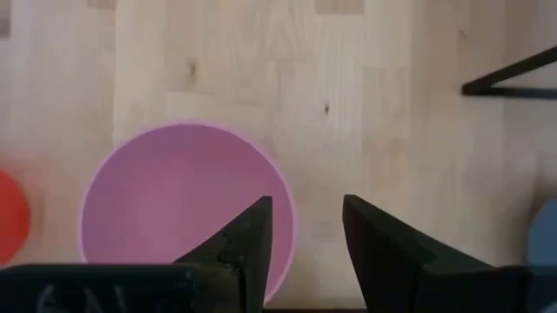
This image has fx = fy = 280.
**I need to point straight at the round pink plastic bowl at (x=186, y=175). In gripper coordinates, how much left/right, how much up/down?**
9.4 cm to the left, then 4.8 cm down.

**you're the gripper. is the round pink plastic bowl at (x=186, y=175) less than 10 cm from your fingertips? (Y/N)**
N.

